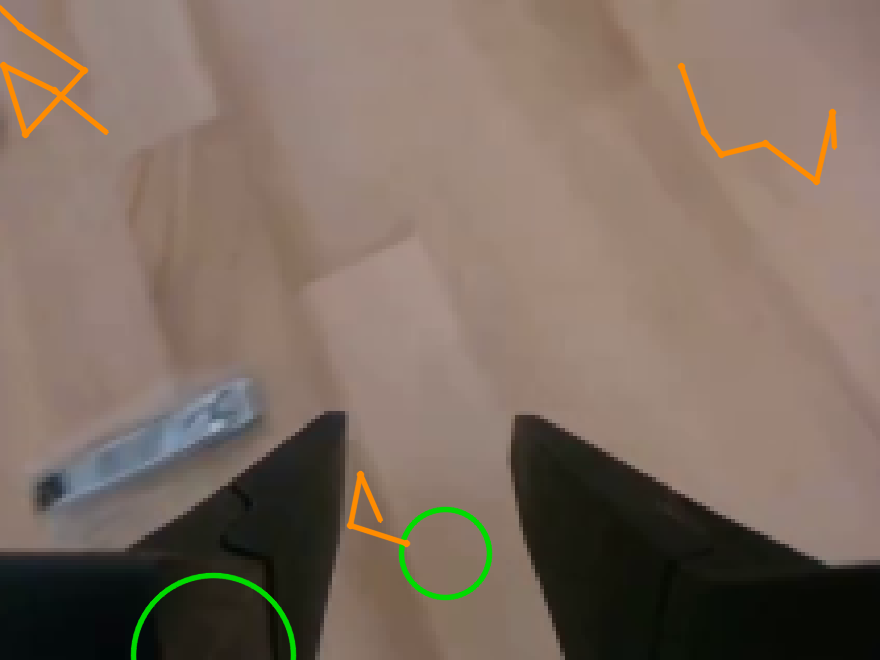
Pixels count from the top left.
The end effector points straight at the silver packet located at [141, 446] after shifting 8.6cm to the left and 4.1cm down.
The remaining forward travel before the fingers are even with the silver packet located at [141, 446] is 6.4cm.
